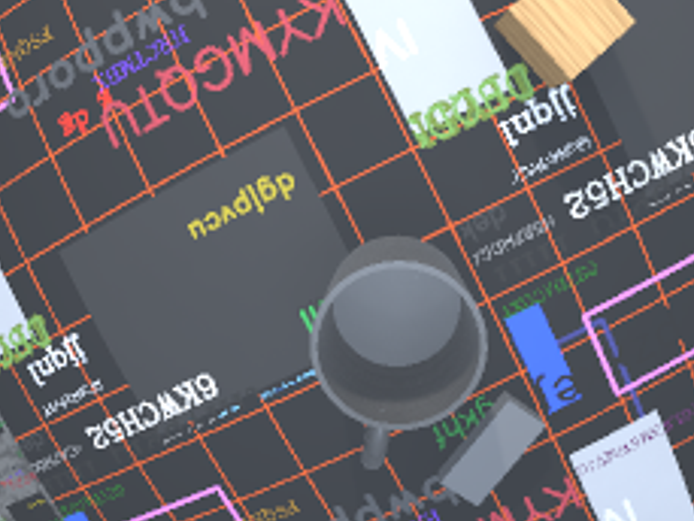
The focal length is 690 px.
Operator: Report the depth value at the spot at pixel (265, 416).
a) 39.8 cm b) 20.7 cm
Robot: a
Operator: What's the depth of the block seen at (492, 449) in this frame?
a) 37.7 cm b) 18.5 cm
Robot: a
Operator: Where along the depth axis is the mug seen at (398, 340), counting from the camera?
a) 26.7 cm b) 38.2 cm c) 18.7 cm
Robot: b
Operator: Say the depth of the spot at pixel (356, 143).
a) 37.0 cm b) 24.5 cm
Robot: a
